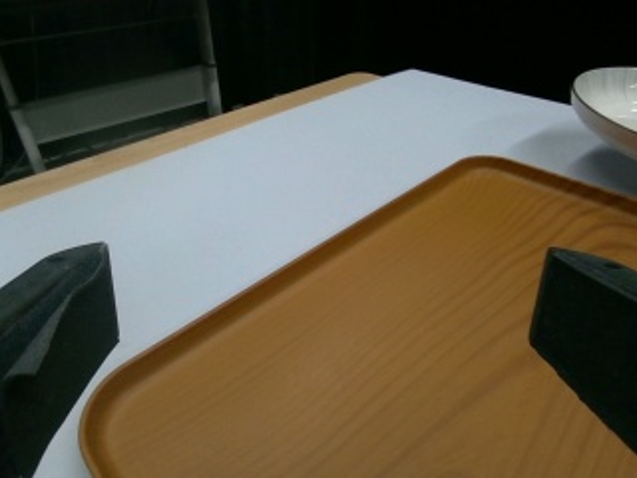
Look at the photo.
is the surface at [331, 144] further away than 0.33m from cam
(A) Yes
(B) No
A
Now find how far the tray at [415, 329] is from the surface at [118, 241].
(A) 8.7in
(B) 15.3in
A
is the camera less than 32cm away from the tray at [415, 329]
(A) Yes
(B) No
A
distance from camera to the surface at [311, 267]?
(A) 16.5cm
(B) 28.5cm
B
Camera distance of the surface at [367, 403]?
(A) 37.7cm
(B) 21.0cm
B
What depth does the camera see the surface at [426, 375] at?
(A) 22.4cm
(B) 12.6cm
A
